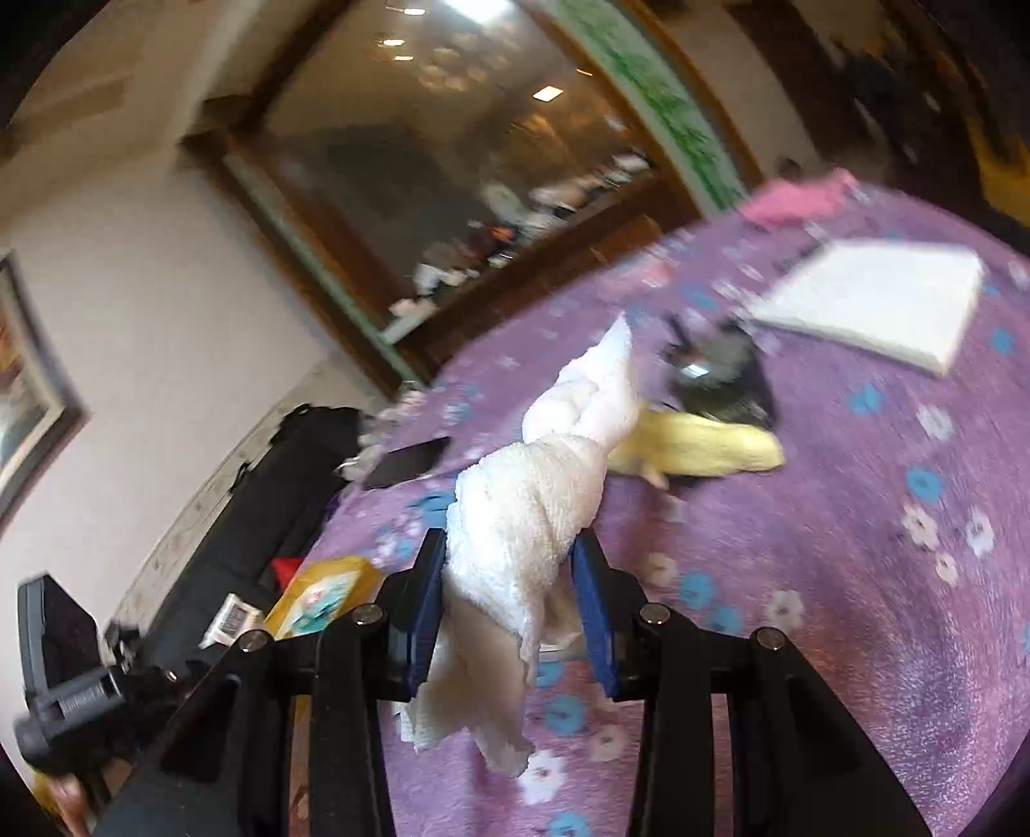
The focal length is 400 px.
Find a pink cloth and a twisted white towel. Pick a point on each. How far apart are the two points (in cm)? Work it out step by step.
Pink cloth: pixel (799, 197), depth ~ 34.2 cm
Twisted white towel: pixel (535, 516), depth ~ 10.8 cm
Offset across the image ~ 49.6 cm
Depth offset = 34.2 - 10.8 = 23.4 cm
Total distance = sqrt(offset across the image**2 + depth offset**2) = sqrt(49.6**2 + 23.4**2) = 54.8 cm
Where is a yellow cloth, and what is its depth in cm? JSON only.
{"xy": [702, 445], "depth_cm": 18.3}
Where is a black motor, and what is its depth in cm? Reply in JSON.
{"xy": [721, 374], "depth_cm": 18.7}
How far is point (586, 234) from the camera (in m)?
1.057
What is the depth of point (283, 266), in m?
1.445
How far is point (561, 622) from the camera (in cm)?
11.2
